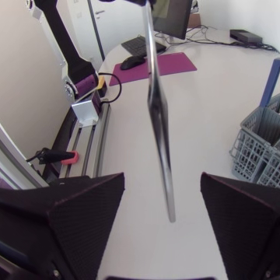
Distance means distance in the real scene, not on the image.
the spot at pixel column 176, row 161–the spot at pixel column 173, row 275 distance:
9 inches.
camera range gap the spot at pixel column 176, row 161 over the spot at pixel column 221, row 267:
6 inches.
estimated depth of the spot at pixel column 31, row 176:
7 inches.
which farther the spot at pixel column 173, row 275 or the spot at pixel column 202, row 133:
The spot at pixel column 202, row 133.
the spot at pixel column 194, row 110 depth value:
18 inches.
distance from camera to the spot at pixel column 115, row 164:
15 inches.
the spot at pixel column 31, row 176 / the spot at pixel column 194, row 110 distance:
16 inches.
